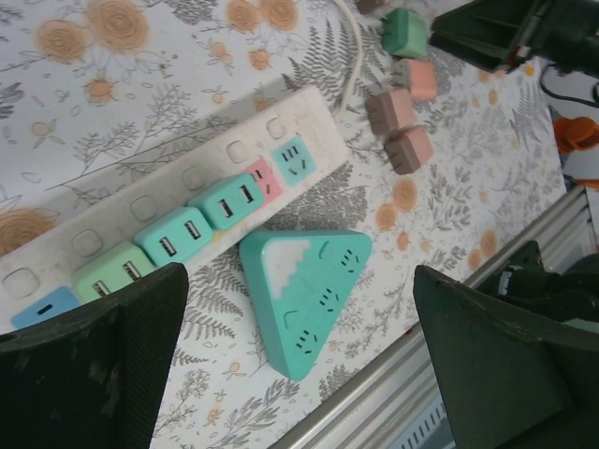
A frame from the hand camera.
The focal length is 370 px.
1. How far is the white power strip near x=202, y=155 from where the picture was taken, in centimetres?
27.6 cm.
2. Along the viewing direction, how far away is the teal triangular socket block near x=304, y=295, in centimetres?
31.1 cm.
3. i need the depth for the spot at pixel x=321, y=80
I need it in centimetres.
37.0 cm.
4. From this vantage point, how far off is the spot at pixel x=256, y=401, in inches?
13.1 in.
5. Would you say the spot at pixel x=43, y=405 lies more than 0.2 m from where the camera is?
No.
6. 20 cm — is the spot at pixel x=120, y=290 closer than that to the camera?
Yes.
